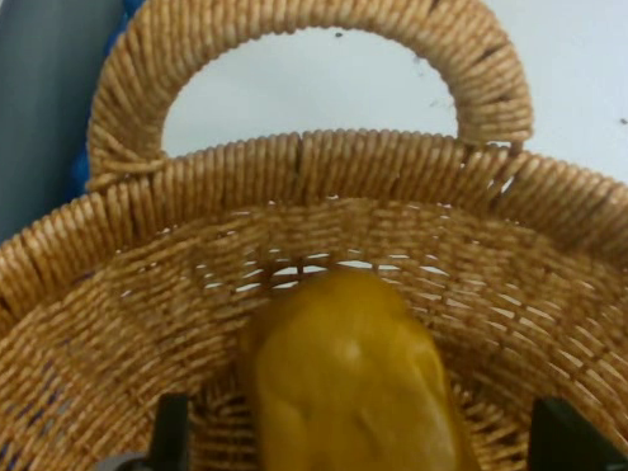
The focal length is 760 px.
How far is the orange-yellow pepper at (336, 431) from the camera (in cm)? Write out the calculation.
True span ≈ 5.0 cm
Endpoints: (259, 461), (451, 387)
Span in pixels = √((451 − 259)² + (461 − 387)²) = 206 px
Distance from the camera = focal length × true span ÷ span in pixels = 760 × 5.0 ÷ 206 = 18.4 cm
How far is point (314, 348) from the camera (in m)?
0.189
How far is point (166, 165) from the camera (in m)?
0.191
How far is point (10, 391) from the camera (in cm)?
21.0
